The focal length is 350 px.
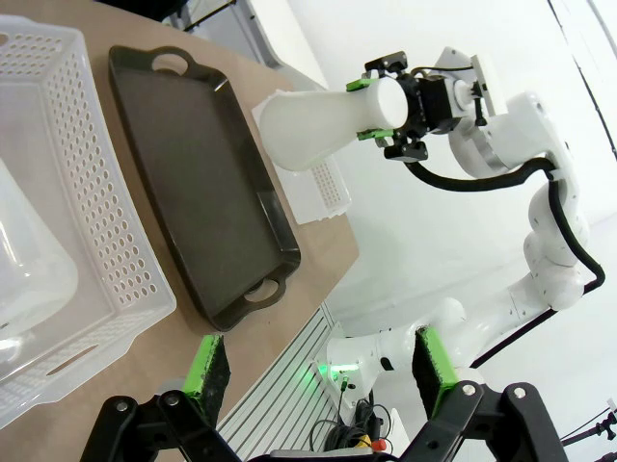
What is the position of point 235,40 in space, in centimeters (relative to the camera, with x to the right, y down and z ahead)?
(-42.3, -114.0, 179.8)

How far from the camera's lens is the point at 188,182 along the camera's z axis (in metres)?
0.453

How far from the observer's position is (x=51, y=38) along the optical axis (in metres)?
0.220

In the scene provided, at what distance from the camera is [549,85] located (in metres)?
1.264

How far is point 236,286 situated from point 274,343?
4.46 inches

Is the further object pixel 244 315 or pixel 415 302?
pixel 415 302

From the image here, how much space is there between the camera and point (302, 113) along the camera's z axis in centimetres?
38.6

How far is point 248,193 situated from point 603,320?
1.890 meters

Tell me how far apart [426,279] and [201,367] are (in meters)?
1.802

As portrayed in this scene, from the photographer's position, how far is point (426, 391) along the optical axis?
0.109m

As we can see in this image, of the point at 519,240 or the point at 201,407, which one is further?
the point at 519,240

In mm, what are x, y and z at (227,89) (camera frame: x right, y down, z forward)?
(-148, -268, 589)

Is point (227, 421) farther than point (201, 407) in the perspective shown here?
Yes

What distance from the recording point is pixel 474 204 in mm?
1589

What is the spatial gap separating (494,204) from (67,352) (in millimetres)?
1757

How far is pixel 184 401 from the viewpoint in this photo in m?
0.090

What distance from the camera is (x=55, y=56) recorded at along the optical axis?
0.244 metres

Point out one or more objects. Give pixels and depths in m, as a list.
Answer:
- basket (87, 192): 0.277 m
- tray (193, 173): 0.469 m
